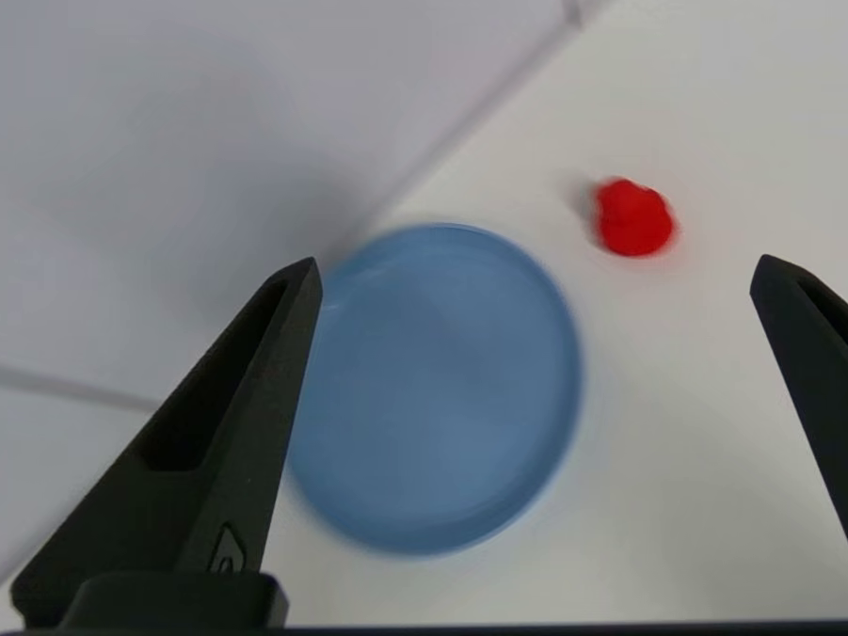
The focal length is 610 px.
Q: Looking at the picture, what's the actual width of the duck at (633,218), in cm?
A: 4.9cm.
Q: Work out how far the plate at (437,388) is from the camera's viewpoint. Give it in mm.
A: 383mm.
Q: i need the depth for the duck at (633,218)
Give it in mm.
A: 354mm.
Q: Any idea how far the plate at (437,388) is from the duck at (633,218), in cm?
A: 15.9cm.
